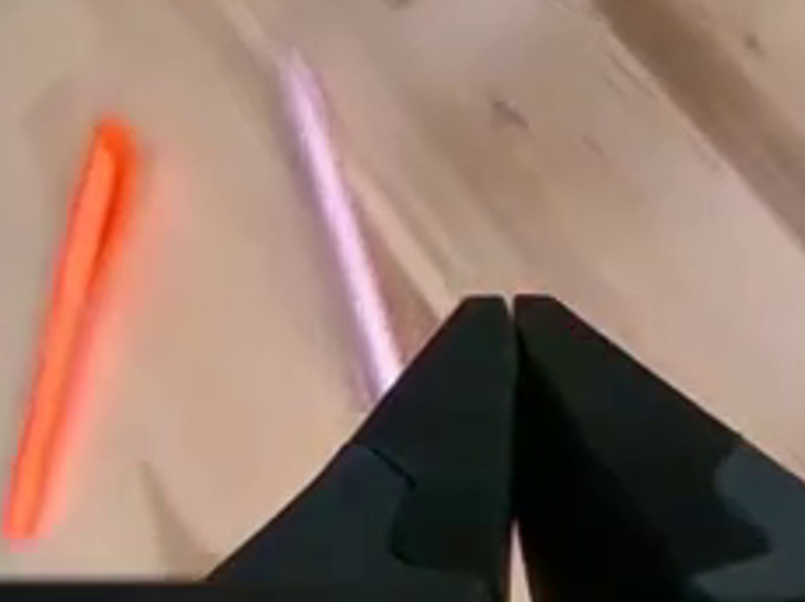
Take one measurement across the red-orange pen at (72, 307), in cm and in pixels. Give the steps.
Physical span ≈ 13.8 cm
Edge pixels: (14, 536), (120, 123)
Span in pixels = √((120 − 14)² + (536 − 123)²) = 426 px
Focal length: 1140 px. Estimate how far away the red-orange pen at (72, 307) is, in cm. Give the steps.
Distance from the camera = focal length × physical span ÷ span in pixels = 1140 × 13.8 ÷ 426 = 36.9 cm
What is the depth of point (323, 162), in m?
0.348
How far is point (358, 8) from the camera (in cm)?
35.6
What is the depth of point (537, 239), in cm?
31.5
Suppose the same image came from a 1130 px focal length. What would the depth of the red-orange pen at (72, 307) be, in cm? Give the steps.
Distance from the camera = focal length × physical span ÷ span in pixels = 1130 × 13.8 ÷ 426 = 36.6 cm
